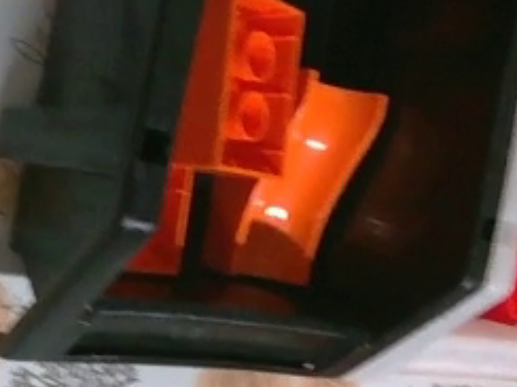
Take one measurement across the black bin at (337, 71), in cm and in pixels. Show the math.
True size ≈ 12.9 cm
Endpoints: (56, 18), (514, 105)
Apparent size = √((514 - 56)² + (105 - 18)²) = 466 px
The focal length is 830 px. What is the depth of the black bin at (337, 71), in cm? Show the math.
Depth = focal length · true size / apparent size = 830 · 12.9 / 466 = 23.0 cm
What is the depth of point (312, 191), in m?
0.260
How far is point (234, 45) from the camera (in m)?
0.217
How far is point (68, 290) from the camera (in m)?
0.183
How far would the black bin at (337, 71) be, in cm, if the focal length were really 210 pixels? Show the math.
Depth = focal length · true size / apparent size = 210 · 12.9 / 466 = 5.8 cm
